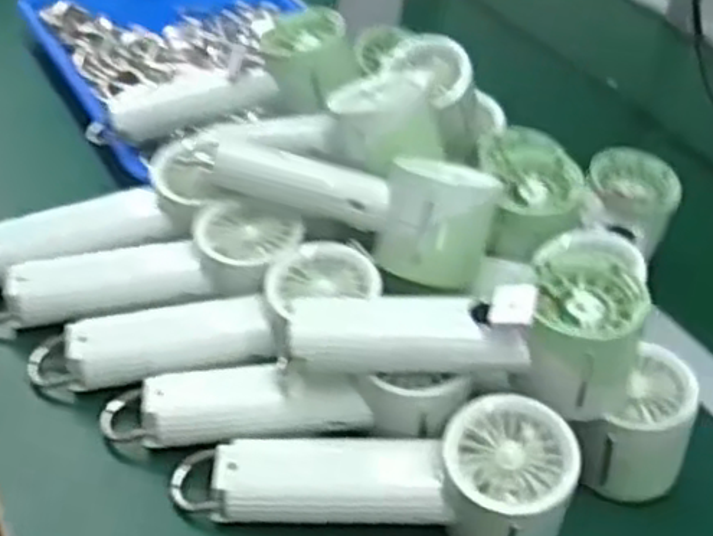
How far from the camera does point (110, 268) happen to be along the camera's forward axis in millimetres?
565

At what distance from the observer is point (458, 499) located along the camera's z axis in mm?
447

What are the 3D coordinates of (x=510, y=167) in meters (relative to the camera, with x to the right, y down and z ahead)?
(0.097, -0.063, 0.593)

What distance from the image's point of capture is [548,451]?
45.5cm

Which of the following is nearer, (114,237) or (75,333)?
(75,333)

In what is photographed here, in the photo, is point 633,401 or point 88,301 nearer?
point 633,401

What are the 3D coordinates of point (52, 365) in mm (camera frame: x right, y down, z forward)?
(-171, 55, 532)

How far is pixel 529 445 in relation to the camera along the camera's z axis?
46.0 centimetres

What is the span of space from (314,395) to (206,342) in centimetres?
7.0

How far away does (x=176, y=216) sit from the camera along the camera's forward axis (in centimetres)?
58.1

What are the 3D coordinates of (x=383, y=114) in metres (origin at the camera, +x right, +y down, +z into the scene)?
(0.016, -0.091, 0.560)

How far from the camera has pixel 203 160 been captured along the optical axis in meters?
0.575

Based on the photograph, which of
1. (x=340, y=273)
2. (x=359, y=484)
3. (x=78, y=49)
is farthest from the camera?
(x=78, y=49)

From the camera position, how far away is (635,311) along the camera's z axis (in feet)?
1.500

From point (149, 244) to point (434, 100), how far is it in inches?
7.94

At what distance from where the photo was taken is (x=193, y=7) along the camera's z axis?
36.61 inches

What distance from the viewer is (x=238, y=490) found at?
0.457 meters

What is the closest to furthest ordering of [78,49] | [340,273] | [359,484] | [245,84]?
[359,484] → [340,273] → [245,84] → [78,49]

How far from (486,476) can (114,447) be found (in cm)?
19.9

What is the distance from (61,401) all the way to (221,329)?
3.92 inches

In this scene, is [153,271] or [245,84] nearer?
[153,271]

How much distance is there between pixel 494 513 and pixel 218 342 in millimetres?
179

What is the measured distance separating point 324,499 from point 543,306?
14.6 centimetres
